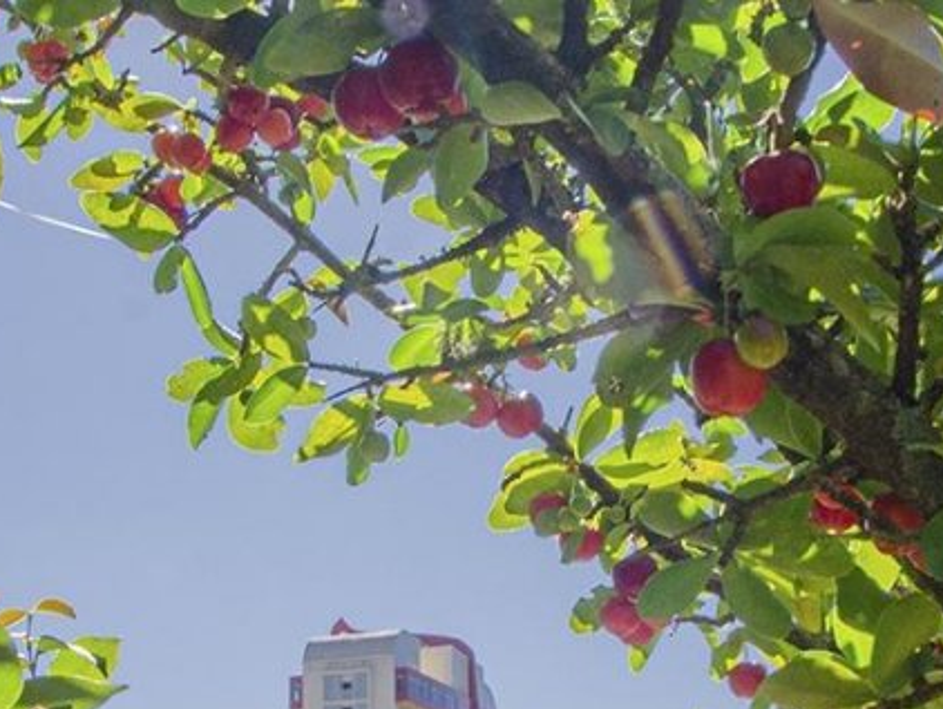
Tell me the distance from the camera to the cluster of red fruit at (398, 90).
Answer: 0.82 metres.
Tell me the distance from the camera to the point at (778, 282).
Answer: 0.78 metres.
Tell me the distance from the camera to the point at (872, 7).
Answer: 0.73 metres.
